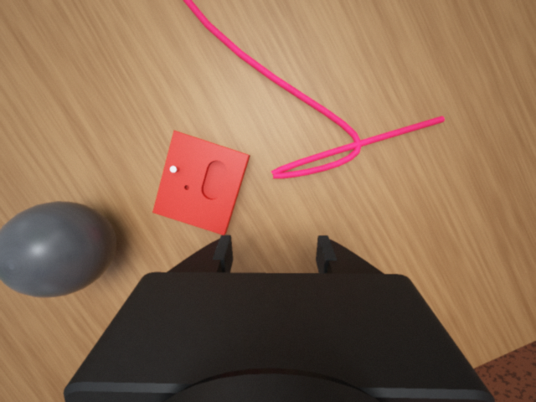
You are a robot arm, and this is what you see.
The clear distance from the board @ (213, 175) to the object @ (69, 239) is 3.0 cm.
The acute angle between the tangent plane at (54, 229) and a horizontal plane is 50°.
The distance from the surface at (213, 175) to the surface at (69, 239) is 10.2 cm.
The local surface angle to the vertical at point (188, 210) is 90°.
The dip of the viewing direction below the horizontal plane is 82°.
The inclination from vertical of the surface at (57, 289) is 41°.
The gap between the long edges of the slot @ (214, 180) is 1.6 cm.
